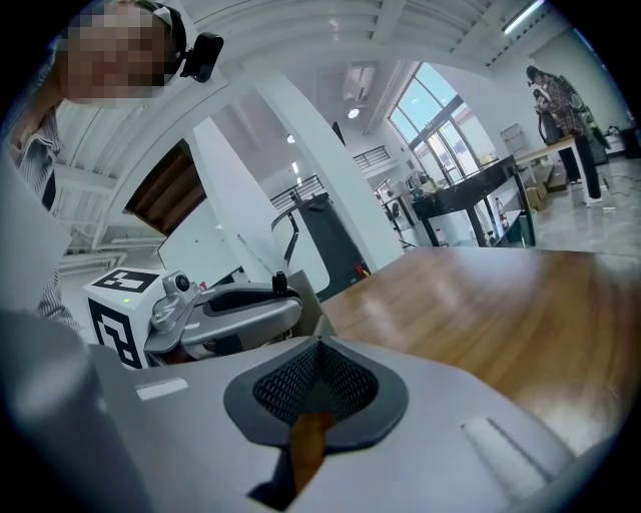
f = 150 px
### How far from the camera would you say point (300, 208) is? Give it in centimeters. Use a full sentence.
The distance from the camera to point (300, 208) is 128.7 centimeters.

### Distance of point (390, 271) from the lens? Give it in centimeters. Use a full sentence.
The estimated depth of point (390, 271) from the camera is 43.1 centimeters.

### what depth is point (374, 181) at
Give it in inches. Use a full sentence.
The z-distance from the camera to point (374, 181) is 235.4 inches.

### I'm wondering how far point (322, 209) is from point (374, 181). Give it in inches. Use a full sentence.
Going straight from point (374, 181) to point (322, 209) covers 236.6 inches.

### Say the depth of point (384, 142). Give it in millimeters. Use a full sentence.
The depth of point (384, 142) is 5405 millimeters.

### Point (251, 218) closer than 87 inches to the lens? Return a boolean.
True

